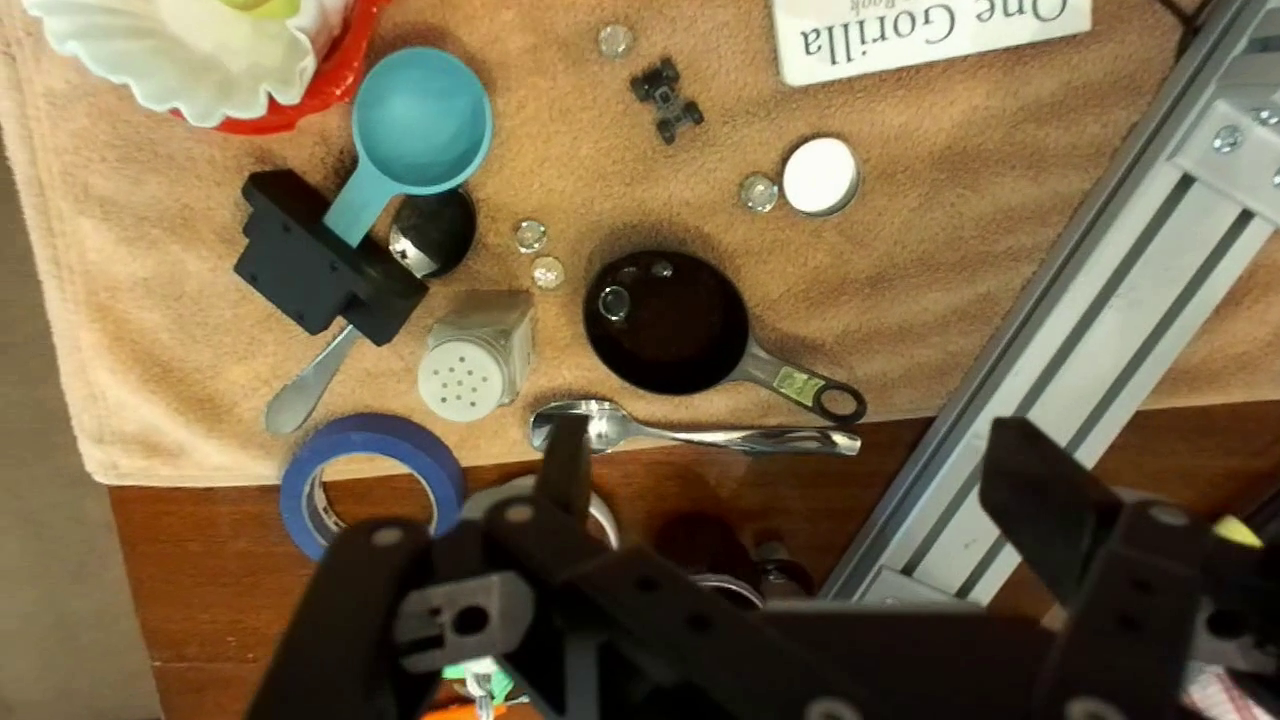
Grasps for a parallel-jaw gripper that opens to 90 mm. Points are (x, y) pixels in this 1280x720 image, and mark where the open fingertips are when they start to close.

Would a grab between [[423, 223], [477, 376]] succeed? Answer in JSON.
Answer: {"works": false, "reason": "finger_hits_object"}

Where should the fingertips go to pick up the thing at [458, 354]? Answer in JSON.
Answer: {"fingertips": [[412, 360], [541, 359]]}

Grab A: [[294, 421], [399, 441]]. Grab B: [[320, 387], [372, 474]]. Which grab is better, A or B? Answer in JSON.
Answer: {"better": "B", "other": "finger_hits_object"}

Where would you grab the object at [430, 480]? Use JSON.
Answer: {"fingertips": [[352, 383], [370, 471]]}

